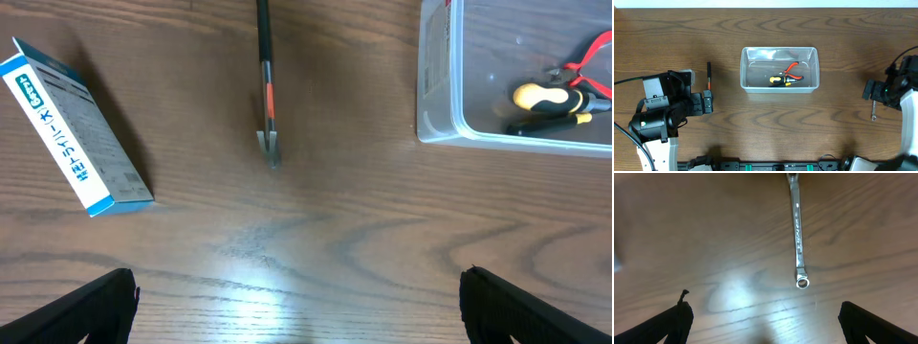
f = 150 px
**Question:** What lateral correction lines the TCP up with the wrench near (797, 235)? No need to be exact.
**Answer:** right by 45 millimetres

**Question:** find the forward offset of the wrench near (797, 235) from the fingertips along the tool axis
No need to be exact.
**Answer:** 137 millimetres

